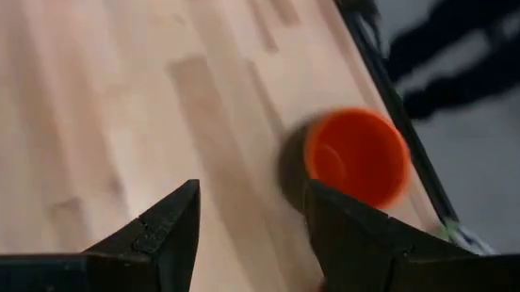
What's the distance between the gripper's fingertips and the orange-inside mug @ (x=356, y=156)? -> ~0.227 m
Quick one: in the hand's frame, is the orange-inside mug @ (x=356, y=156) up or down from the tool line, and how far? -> 0.062 m down
